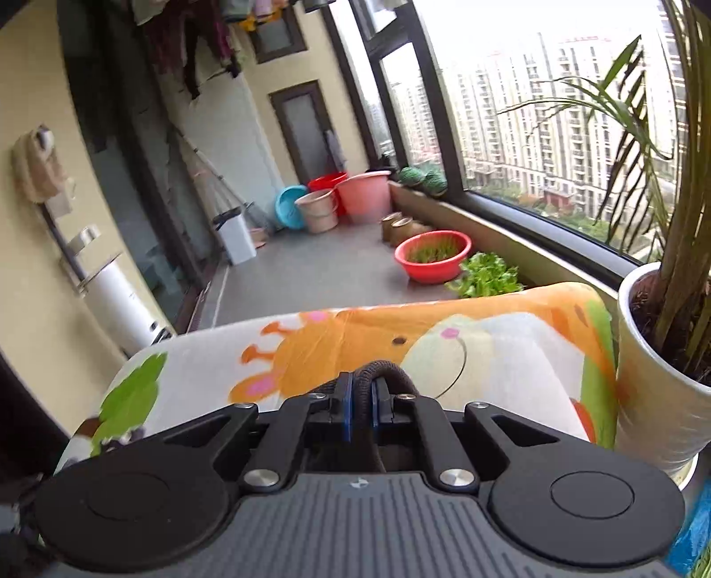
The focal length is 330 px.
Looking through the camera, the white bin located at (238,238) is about 2.32 metres away.
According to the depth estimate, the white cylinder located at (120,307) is 0.67 metres from the camera.
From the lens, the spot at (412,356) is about 0.32 metres away.
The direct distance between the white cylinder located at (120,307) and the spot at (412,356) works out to 0.73 metres.
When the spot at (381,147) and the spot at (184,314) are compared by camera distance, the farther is the spot at (381,147).
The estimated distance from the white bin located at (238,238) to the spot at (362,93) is 1.54 metres.
